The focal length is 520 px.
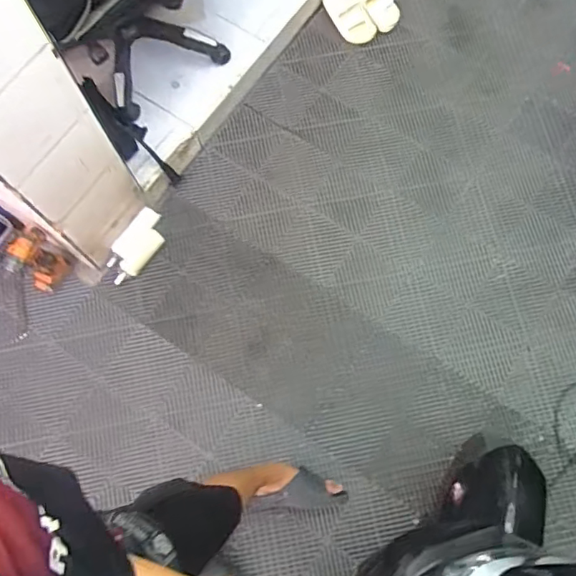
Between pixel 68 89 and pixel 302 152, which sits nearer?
pixel 68 89

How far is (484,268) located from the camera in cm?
159.9

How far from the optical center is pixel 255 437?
148.3cm

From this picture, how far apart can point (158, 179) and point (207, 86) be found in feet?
1.21

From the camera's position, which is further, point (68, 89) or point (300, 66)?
point (300, 66)

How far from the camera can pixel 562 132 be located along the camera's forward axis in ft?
5.66

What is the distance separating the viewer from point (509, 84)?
1806mm

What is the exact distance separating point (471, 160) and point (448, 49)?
0.44 metres

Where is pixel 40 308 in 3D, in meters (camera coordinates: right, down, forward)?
(-0.768, 0.065, 1.637)

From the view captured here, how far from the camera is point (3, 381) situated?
156.4cm

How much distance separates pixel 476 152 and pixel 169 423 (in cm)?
128.8

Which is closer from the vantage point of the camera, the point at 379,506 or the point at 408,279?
the point at 379,506

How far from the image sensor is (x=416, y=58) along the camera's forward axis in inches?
71.74

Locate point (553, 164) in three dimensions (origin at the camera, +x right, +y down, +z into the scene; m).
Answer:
(0.862, -0.399, 1.694)

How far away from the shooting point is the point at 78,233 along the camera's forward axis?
146.7cm

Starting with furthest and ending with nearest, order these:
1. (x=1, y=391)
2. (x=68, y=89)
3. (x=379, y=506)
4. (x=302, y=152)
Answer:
(x=302, y=152) → (x=1, y=391) → (x=379, y=506) → (x=68, y=89)

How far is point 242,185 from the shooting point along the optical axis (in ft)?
5.64

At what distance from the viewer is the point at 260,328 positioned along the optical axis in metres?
1.56

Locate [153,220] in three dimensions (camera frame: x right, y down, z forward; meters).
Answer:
(-0.423, -0.214, 1.660)

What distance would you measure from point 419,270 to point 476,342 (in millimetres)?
272

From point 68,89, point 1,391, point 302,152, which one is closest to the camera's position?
point 68,89

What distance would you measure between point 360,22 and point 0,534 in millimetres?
1906

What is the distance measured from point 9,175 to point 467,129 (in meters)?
1.37
